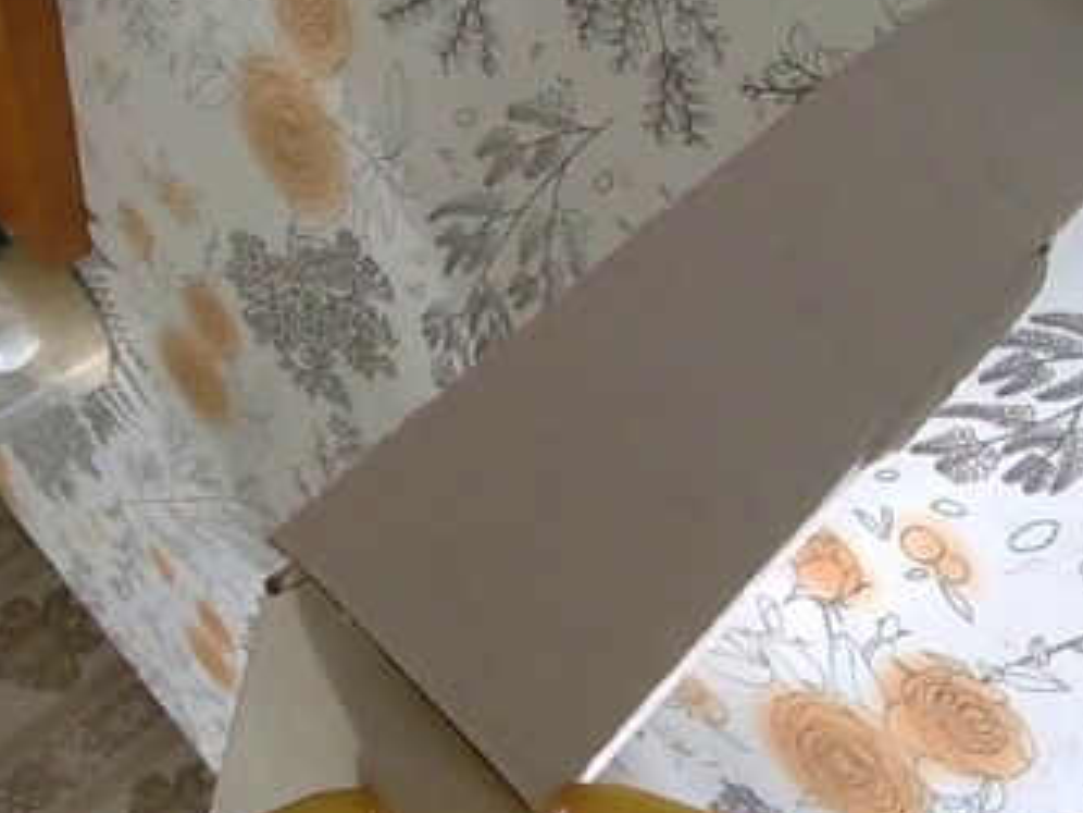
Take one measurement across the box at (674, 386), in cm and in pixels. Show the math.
Real size ≈ 2.9 cm
Edge pixels: (574, 286), (807, 519)
Apparent size = √((807 − 574)² + (519 − 286)²) = 330 px
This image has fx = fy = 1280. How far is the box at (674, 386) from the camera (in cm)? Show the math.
Depth = focal length × real size / apparent size = 1280 × 2.9 / 330 = 11.2 cm
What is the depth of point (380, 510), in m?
0.102
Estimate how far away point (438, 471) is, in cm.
10.4
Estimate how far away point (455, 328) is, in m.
0.305
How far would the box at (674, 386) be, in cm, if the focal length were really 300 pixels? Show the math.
Depth = focal length × real size / apparent size = 300 × 2.9 / 330 = 2.6 cm
